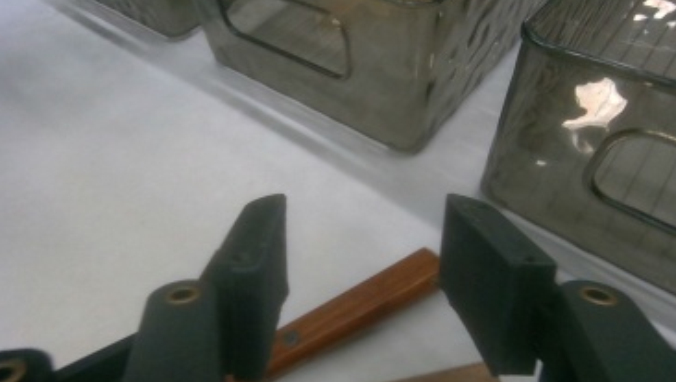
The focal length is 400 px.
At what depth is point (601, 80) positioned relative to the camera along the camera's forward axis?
0.108 metres

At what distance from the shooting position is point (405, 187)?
18.3 cm

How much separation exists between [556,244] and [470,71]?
88mm

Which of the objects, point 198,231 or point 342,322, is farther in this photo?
point 198,231

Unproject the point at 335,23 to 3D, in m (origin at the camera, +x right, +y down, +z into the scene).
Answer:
(-0.001, -0.067, 0.161)

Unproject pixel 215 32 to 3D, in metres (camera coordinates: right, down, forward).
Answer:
(-0.070, -0.090, 0.228)

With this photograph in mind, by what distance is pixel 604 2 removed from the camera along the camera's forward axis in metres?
0.195

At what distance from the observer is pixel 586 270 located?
0.502 ft

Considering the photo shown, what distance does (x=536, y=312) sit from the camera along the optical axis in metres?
0.069

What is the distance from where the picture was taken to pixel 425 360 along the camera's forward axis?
5.45 inches

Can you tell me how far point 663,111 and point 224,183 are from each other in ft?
0.543

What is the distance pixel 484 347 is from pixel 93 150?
22.0 centimetres

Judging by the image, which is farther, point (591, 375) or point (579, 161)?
point (579, 161)

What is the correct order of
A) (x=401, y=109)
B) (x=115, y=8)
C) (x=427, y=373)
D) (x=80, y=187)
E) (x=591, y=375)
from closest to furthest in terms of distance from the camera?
(x=591, y=375) → (x=427, y=373) → (x=401, y=109) → (x=80, y=187) → (x=115, y=8)

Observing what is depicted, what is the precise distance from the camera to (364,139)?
20.3 cm

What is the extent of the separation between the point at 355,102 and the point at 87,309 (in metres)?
0.145

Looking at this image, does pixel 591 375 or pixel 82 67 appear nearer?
pixel 591 375

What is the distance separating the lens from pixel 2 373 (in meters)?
0.052

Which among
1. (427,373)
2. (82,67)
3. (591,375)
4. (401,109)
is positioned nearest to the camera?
(591,375)

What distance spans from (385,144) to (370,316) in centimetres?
8.8

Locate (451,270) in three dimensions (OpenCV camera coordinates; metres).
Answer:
(0.026, 0.018, 0.093)

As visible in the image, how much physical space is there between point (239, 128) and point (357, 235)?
9.3 centimetres

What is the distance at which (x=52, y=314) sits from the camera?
0.160 meters
